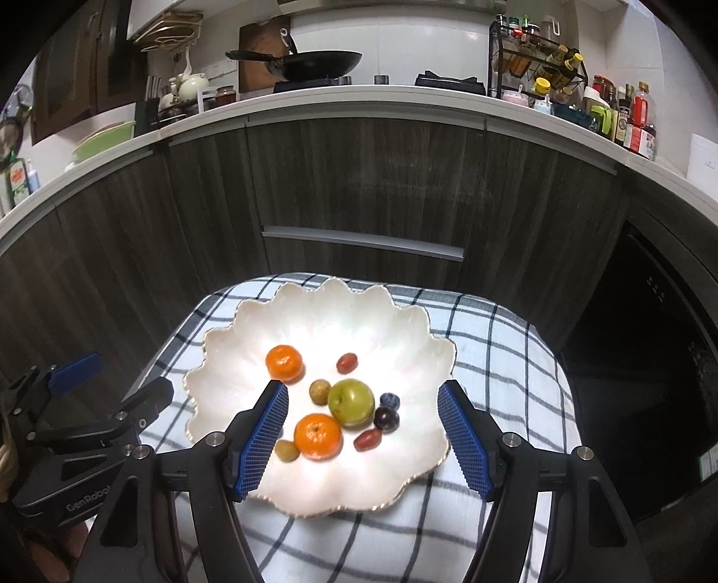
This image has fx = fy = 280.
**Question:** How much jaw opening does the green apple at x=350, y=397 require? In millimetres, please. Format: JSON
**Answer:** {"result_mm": 45}

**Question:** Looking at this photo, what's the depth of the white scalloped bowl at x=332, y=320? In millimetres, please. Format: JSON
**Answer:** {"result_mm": 368}

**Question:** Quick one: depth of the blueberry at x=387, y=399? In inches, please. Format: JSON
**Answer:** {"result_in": 11.2}

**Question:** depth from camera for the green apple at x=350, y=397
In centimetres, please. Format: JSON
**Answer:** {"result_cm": 25.6}

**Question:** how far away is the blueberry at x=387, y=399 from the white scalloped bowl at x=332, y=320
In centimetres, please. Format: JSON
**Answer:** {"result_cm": 13.5}

